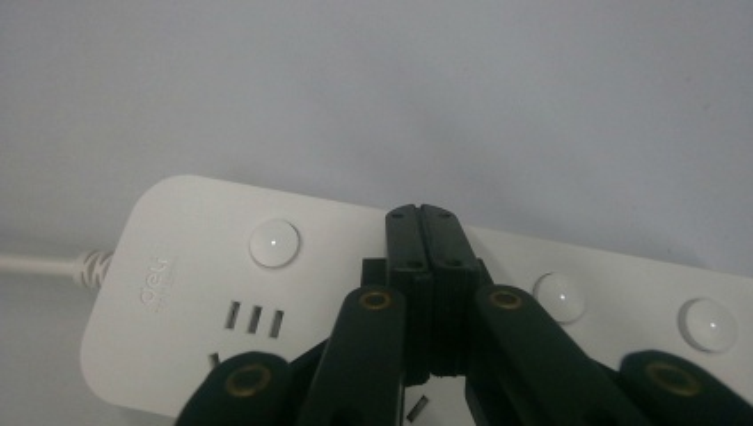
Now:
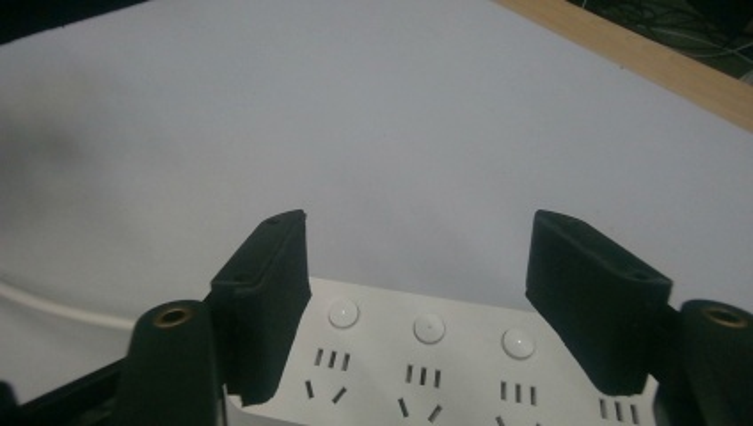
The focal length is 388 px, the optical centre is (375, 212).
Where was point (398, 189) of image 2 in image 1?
[383, 36]
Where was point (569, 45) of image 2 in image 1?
out of view
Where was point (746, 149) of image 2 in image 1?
out of view
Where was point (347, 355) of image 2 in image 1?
[279, 313]
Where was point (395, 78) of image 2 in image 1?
out of view
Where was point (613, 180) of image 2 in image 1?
[722, 29]
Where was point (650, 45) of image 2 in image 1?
out of view
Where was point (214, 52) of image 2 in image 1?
out of view
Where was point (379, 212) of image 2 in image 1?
[351, 73]
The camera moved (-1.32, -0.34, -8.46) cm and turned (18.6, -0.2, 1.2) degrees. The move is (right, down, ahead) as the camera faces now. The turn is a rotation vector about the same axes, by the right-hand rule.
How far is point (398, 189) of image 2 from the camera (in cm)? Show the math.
In image 1: (383, 36)
Lens distortion: small
Without the rotation = (383, 36) rotated by (-18.6, 0.2, -1.2) degrees = (382, 172)
Shift in y = 172 - 189 = -17 px
Pixels from centre = 172 - 212 = -40 px
Depth = (focal length * move down - pixels from centre * move ahead) / shift = (388 * (-0.34) - (-40) * (-8.46)) / (-17) = (-131.92 - 338.4) / (-17) = -470.32 / (-17) = 27.7 cm
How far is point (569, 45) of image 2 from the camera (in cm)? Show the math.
In image 1: out of view, so can't triangulate
Estimated depth: about 38.6 cm
